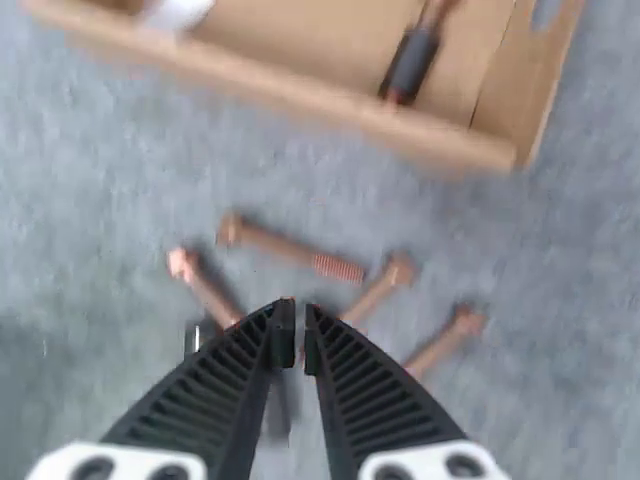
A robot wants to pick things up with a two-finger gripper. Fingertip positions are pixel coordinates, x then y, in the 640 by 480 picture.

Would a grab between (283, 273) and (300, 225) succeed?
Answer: Yes

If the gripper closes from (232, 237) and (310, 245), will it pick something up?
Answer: No

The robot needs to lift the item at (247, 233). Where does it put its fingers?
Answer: [[284, 279], [303, 221]]

